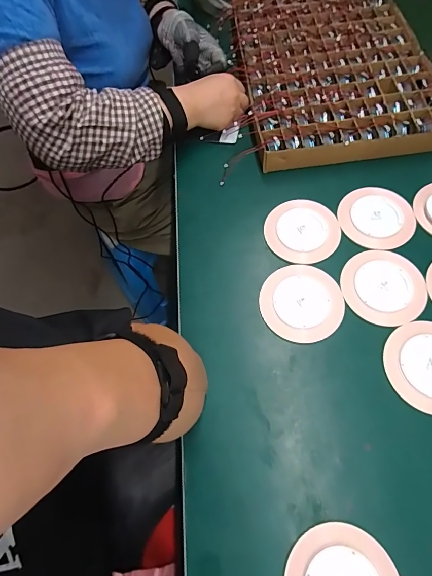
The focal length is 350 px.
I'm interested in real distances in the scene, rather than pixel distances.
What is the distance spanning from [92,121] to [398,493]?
525 mm

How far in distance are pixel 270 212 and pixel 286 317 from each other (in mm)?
157

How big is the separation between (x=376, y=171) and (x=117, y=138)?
37.2cm

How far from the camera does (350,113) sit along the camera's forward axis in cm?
50.7

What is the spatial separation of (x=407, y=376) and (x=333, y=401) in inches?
3.43

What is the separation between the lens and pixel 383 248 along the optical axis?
449mm

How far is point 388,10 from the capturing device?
1.973 feet

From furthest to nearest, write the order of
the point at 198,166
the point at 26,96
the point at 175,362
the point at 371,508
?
the point at 198,166
the point at 26,96
the point at 371,508
the point at 175,362

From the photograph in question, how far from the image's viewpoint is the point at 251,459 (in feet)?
1.214

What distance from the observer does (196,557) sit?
13.36 inches

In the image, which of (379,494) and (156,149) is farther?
(156,149)

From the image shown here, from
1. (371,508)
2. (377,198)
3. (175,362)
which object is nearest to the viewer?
(175,362)

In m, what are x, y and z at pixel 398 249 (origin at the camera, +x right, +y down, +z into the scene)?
(0.240, -0.052, 0.447)

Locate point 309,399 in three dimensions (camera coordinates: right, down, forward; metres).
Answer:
(0.104, 0.122, 0.384)

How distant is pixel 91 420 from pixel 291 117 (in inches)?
19.98

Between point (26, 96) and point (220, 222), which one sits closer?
point (26, 96)

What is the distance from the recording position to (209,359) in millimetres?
413

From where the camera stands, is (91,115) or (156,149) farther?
(156,149)

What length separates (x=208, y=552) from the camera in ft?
1.117

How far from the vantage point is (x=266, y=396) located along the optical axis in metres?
0.392

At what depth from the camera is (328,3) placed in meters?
0.622

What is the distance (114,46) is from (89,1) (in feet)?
0.202

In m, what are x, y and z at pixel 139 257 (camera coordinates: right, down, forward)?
(-0.187, -0.076, 0.855)
